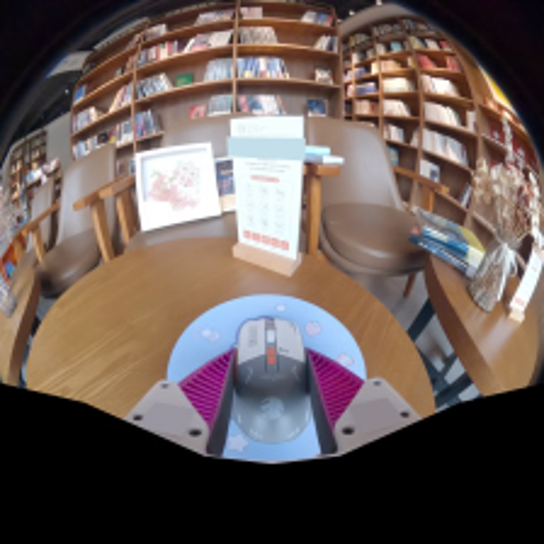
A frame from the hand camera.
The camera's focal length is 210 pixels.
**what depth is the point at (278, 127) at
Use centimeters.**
20.5 cm.

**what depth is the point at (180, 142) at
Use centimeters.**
71.2 cm.

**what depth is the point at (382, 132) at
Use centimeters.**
205.3 cm.

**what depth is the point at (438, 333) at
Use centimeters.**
76.8 cm.

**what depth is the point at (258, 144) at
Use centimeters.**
22.9 cm.

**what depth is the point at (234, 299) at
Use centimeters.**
26.5 cm.

